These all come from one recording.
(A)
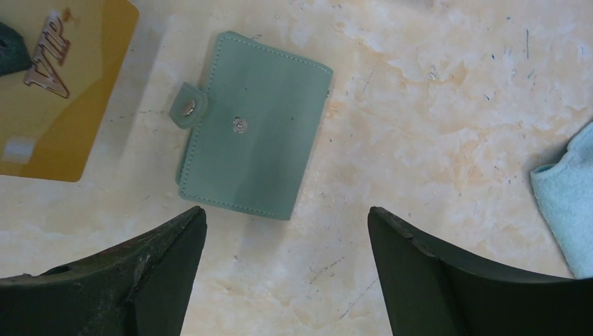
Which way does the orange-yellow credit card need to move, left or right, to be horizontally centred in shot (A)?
right
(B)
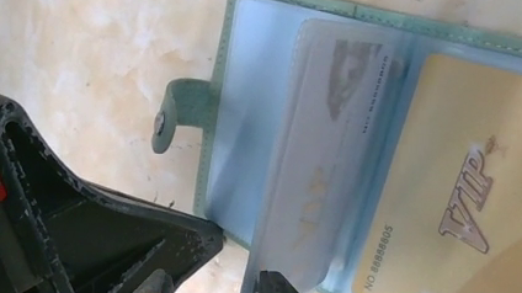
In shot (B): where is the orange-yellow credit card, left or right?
right
